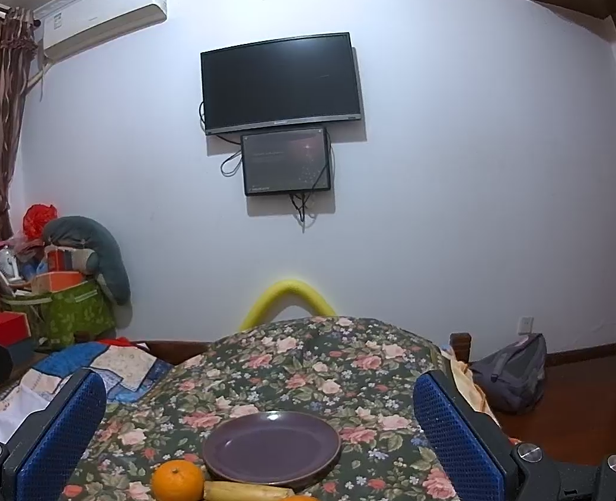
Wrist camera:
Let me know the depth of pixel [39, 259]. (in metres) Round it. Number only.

1.6

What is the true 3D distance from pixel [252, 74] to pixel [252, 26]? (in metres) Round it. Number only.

0.3

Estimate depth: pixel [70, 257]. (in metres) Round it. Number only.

1.6

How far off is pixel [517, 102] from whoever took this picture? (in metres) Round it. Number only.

1.5

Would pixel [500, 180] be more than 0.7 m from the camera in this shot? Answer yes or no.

yes

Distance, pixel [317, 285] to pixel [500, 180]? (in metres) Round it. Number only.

1.0

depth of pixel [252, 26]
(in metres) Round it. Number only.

1.6

